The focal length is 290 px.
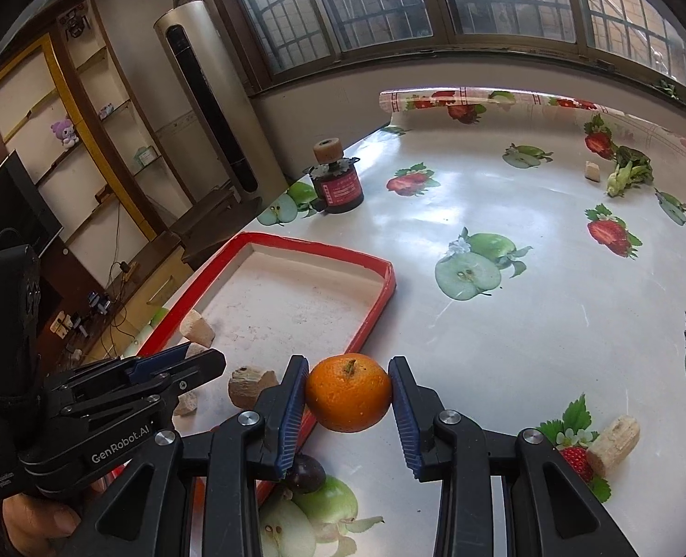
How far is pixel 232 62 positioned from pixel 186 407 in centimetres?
202.7

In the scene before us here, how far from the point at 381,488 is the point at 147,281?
1745 mm

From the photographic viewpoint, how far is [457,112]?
0.442 meters

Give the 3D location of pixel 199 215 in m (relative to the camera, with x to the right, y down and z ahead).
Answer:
(-0.759, -0.340, 1.353)

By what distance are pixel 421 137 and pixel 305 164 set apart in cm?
168.1

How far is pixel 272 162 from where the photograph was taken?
1894 mm

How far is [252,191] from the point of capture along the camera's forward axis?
1859mm

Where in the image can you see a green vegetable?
(629,173)

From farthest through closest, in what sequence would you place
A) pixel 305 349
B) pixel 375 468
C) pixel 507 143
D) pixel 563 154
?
pixel 507 143 → pixel 563 154 → pixel 305 349 → pixel 375 468

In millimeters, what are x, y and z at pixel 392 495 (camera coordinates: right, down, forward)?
(30, 131, 135)

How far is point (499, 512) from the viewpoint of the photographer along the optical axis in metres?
0.105

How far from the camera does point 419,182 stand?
0.359m

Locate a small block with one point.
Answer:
[592, 171]

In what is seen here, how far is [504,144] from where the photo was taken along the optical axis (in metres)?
0.381

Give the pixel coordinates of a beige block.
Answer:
(615, 443)

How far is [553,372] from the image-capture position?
15.1 cm

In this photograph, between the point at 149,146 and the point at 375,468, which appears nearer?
the point at 375,468

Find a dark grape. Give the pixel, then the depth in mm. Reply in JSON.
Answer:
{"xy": [305, 475], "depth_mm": 139}

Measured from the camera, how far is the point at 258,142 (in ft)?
5.712

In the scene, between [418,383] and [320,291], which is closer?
[418,383]

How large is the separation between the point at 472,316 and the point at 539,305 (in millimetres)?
59
